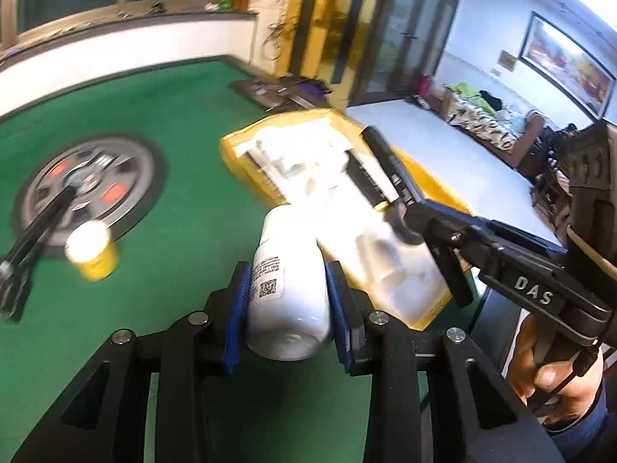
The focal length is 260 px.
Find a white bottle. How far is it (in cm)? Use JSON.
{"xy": [289, 315], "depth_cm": 8.3}
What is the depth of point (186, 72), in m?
0.561
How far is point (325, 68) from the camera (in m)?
1.466
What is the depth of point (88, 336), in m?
0.138
